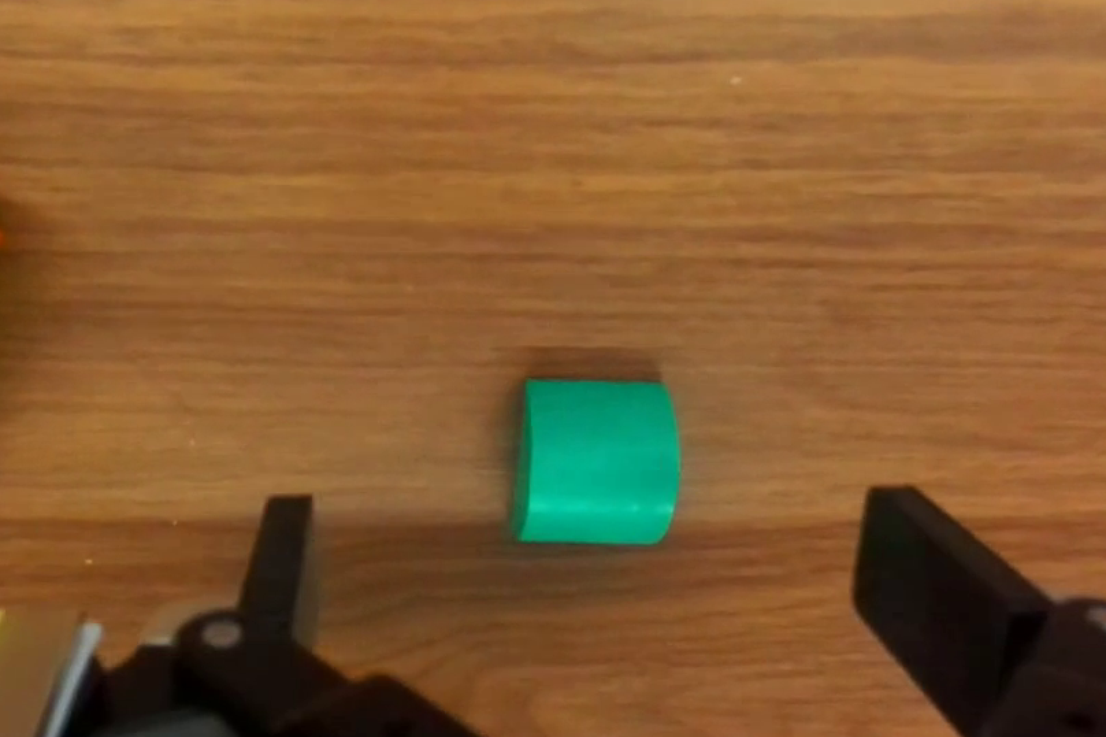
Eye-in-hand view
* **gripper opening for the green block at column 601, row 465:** 30 mm
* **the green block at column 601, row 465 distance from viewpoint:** 191 mm
